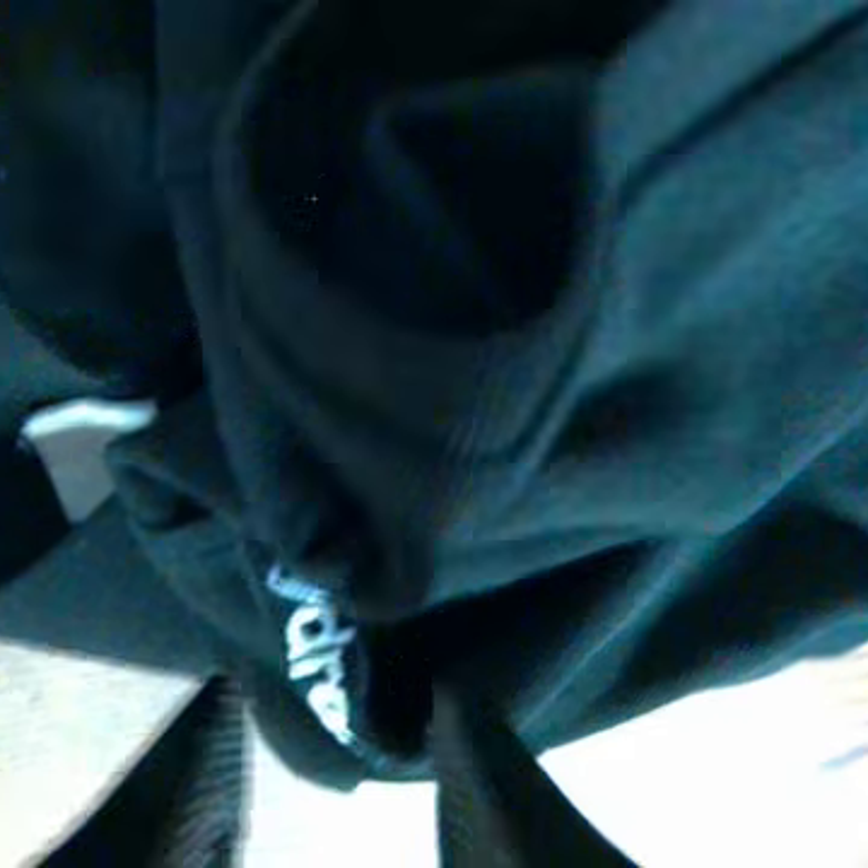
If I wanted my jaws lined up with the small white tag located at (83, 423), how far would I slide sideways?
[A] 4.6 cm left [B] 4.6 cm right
[A]
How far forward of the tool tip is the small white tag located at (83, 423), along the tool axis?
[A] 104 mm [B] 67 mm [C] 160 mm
[B]
